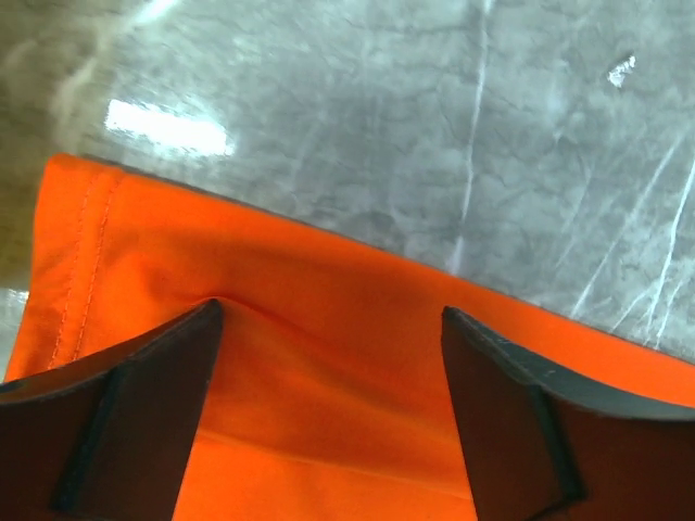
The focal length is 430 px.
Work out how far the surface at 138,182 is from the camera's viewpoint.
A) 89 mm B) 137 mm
B
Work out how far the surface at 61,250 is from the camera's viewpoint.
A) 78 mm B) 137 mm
B
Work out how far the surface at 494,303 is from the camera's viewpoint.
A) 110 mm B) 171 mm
B
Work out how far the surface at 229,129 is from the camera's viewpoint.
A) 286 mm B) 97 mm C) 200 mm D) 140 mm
D
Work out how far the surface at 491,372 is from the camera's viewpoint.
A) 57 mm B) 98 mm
B
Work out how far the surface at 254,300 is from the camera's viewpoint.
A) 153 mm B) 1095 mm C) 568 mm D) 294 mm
A
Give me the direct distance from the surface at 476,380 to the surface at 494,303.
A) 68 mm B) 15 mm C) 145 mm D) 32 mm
A
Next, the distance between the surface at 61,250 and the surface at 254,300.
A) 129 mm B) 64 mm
B
